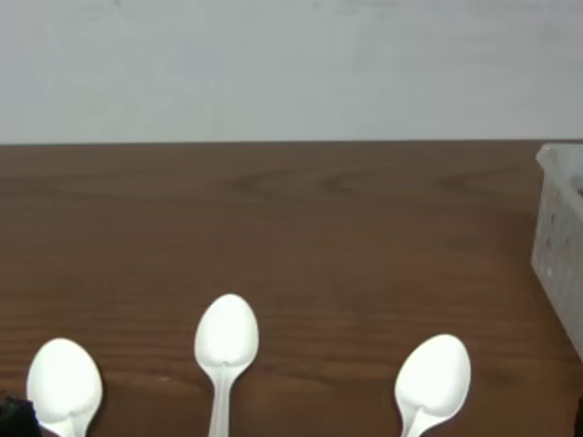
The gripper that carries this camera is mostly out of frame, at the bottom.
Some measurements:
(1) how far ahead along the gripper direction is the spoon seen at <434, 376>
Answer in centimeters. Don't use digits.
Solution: eighteen centimetres
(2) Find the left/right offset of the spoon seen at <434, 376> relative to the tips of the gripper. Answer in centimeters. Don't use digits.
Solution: right: seven centimetres
